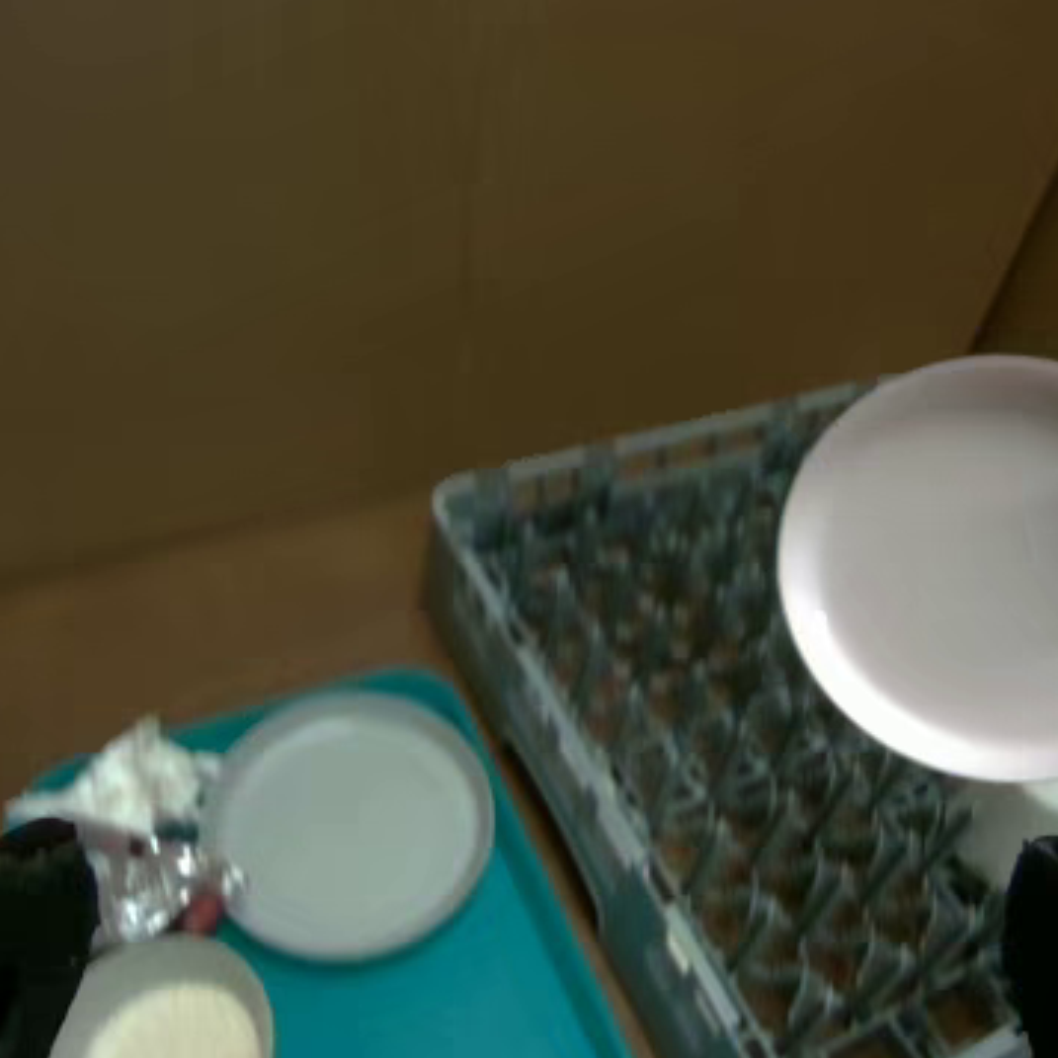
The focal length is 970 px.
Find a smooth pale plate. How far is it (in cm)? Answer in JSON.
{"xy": [1012, 641], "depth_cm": 43.3}
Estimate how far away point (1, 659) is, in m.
0.704
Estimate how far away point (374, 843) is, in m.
0.627
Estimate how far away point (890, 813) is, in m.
0.673
